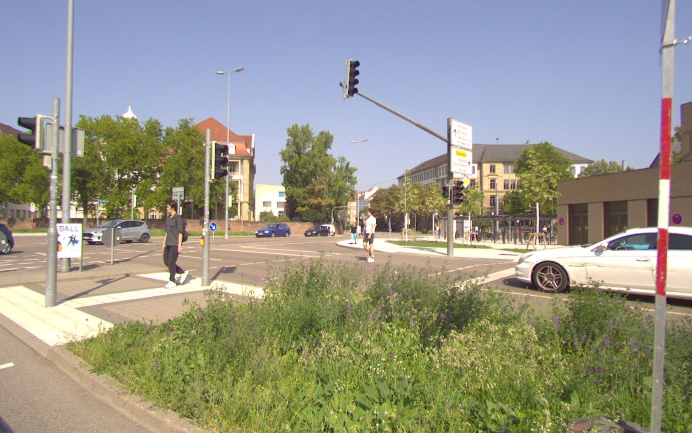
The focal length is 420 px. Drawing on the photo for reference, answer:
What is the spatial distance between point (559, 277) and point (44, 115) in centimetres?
1013

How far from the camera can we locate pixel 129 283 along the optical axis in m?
9.66

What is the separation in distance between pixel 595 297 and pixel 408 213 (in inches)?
1076

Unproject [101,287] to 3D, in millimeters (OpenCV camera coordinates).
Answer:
(-5412, 1522, 9053)

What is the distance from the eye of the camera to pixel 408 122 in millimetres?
16567

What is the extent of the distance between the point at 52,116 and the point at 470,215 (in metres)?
27.4

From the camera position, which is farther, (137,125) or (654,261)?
(137,125)

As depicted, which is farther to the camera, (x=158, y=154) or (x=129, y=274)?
(x=158, y=154)

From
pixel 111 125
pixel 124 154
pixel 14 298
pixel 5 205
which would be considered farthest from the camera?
pixel 5 205

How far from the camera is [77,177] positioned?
48791 millimetres

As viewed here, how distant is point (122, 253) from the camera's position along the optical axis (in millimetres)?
18637

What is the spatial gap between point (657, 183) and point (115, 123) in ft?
233

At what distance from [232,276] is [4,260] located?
11.2 m

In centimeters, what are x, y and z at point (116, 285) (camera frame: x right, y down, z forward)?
(-520, 151, 929)

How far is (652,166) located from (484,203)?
9561 mm

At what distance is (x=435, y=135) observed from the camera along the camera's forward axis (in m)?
18.3

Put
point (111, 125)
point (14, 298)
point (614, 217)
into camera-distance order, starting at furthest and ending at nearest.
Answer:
point (111, 125) > point (614, 217) > point (14, 298)

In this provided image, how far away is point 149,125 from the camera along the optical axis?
229 ft

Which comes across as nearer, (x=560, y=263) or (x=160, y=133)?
(x=560, y=263)

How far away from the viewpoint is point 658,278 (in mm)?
7908

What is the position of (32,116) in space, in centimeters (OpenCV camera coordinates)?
(-523, -161, 672)

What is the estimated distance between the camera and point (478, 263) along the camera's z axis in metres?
15.7

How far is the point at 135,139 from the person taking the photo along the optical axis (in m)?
64.3
